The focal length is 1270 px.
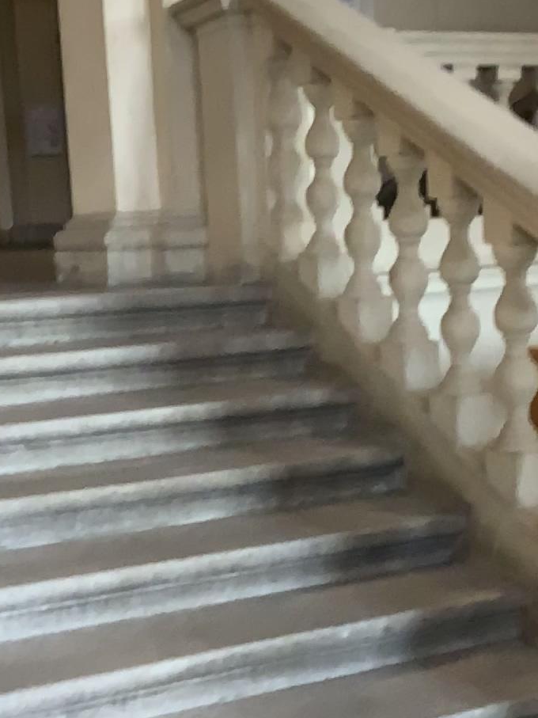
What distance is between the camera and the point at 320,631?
3124mm

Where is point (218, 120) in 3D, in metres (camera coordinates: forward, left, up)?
(4.70, 0.18, 0.87)

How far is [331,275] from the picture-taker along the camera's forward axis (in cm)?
426

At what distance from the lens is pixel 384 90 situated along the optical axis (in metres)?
3.66

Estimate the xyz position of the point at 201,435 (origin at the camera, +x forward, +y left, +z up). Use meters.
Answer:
(3.78, 0.20, -0.23)

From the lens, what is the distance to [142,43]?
499 cm

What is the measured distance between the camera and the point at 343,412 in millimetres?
4024

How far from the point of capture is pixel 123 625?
3020 mm

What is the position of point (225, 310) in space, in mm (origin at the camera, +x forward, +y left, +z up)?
(4460, 154, 168)

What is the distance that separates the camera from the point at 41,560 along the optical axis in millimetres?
3170

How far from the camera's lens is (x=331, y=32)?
3945 mm

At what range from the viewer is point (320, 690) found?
9.65 feet
